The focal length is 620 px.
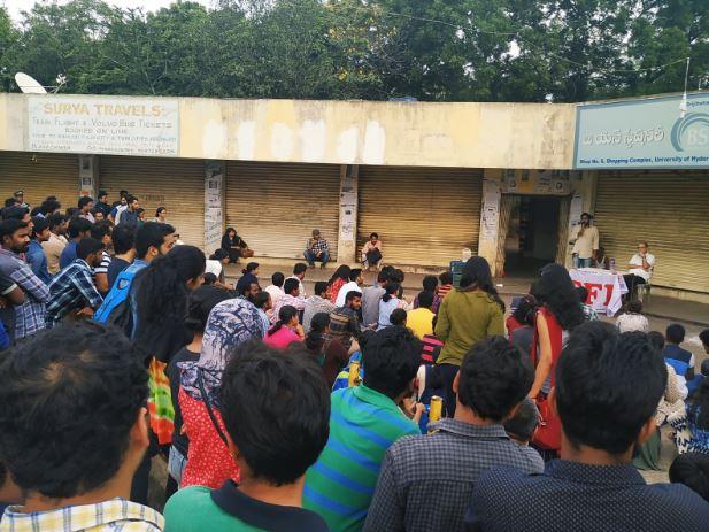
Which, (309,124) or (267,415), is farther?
(309,124)

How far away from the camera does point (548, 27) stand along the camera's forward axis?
2630cm

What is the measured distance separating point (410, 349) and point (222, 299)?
1.18 meters

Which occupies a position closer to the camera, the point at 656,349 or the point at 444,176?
the point at 656,349

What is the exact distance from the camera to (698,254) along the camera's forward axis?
12.8m

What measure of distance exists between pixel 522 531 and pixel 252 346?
0.86 m

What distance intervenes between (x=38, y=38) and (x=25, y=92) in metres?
13.3

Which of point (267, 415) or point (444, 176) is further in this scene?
point (444, 176)

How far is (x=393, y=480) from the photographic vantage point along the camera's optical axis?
201 centimetres

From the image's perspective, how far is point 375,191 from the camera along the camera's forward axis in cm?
1561

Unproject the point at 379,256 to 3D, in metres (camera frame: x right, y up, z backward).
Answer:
(0.56, 0.20, -13.64)

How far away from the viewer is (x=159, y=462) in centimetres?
370

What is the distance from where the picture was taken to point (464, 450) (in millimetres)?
2037

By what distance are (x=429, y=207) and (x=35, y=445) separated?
1453 centimetres

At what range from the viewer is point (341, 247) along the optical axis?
1553 centimetres

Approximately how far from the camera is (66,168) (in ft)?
54.9

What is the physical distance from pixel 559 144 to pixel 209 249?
8.90m

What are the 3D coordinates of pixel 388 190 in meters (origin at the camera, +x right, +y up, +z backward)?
(0.86, 1.90, -15.53)

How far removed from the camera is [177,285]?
11.6 ft

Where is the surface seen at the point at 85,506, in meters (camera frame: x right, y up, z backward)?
(-0.55, -0.49, -1.26)

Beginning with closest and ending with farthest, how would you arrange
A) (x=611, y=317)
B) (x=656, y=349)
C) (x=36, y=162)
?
(x=656, y=349), (x=611, y=317), (x=36, y=162)

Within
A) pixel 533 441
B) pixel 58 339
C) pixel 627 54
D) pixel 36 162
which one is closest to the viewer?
pixel 58 339

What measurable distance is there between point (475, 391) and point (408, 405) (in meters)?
0.85
